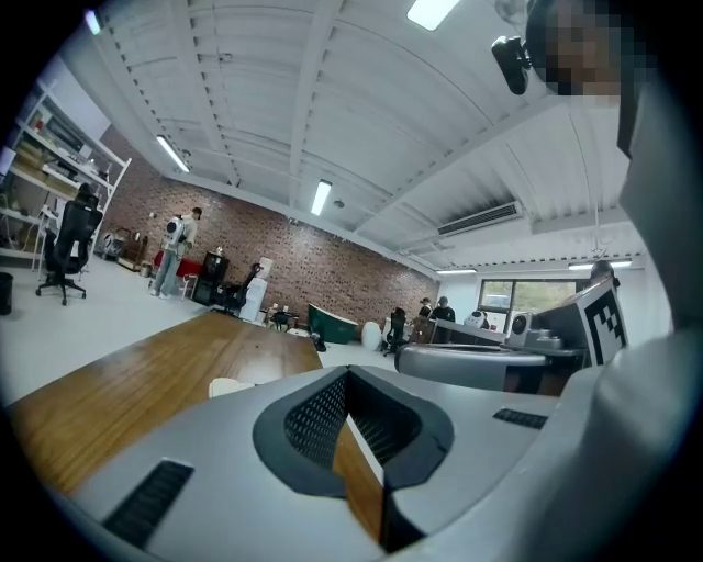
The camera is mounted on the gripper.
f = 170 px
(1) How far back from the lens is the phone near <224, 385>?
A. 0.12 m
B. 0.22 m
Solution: B
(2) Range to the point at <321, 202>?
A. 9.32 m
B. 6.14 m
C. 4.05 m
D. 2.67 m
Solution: D
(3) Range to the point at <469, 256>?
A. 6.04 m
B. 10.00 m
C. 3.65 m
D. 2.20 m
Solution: C
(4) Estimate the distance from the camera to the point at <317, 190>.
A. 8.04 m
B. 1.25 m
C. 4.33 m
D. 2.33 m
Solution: D
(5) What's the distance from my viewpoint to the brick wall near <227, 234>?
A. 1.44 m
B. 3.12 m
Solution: B
